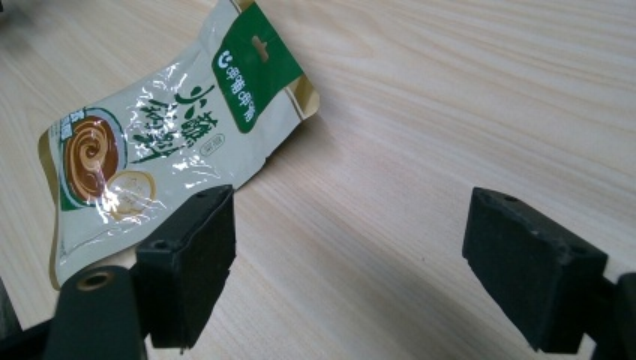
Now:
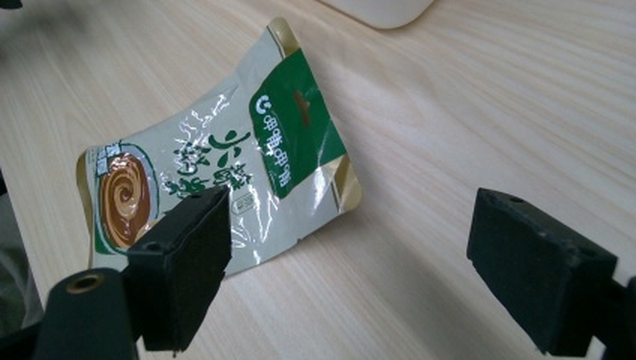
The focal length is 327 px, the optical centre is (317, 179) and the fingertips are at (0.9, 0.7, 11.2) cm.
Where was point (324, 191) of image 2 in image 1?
[286, 108]
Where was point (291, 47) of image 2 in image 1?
[246, 2]
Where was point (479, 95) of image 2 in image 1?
[419, 24]
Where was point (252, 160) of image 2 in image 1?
[217, 106]
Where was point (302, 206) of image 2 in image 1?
[266, 129]
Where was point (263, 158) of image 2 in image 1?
[228, 103]
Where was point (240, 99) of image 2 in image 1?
[203, 61]
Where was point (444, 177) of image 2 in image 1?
[398, 92]
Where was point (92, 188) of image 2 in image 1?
[56, 155]
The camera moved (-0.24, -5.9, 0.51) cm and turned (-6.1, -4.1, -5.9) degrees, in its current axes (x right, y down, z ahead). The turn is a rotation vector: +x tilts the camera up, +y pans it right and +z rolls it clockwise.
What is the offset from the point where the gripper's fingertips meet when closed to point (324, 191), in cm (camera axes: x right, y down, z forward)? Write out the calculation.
In image 1: (286, 108)
Lens distortion: small
Corrected for the turn = (286, 108) rotated by (6.1, 4.1, 5.9) degrees = (318, 69)
Parallax in y = 69 - 191 = -122 px
Pixels from centre = 69 - 179 = -110 px
Depth = (focal length * move down - pixels from centre * move ahead) / parallax = (327 * (-5.9) - (-110) * 0.51) / (-122) = (-1929.3 - (-56.1)) / (-122) = -1873.2 / (-122) = 15.4 cm
Right of the camera = (x - centre x) * depth / focal length = (324 - 317) * 15.4 / 327 = 0.3 cm
Down from the camera = (y - centre y) * depth / focal length = (191 - 179) * 15.4 / 327 = 0.6 cm
Offset = (right, down, depth) - fingertips = (0.3, 0.6, 15.4) - (0.9, 0.7, 11.2) = (-0.6, -0.1, 4.2) cm
If I closed now, would that point be between the fingertips? no
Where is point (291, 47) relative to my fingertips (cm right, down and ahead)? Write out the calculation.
In image 1: (246, 2)
Lens distortion: small
Corrected for the turn = (246, 2) rotated by (6.1, 4.1, 5.9) degrees = (288, -49)
Parallax in y = -49 - 47 = -96 px
Pixels from centre = -49 - 179 = -228 px
Depth = (focal length * move down - pixels from centre * move ahead) / parallax = (327 * (-5.9) - (-228) * 0.51) / (-96) = (-1929.3 - (-116.28)) / (-96) = -1813.02 / (-96) = 18.9 cm
Right of the camera = (x - centre x) * depth / focal length = (291 - 317) * 18.9 / 327 = -1.5 cm
Down from the camera = (y - centre y) * depth / focal length = (47 - 179) * 18.9 / 327 = -7.6 cm
Offset = (right, down, depth) - fingertips = (-1.5, -7.6, 18.9) - (0.9, 0.7, 11.2) = (-2.4, -8.3, 7.7) cm
If I closed now, would that point be between the fingertips? no
